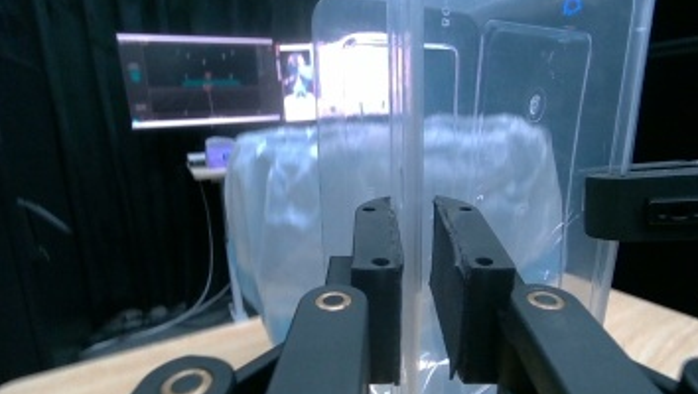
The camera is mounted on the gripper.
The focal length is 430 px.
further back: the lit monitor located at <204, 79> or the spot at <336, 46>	the lit monitor located at <204, 79>
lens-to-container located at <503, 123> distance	183 millimetres
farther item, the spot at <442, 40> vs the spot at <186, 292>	the spot at <186, 292>
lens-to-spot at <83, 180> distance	1906 millimetres
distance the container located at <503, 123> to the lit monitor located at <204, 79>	1815 millimetres
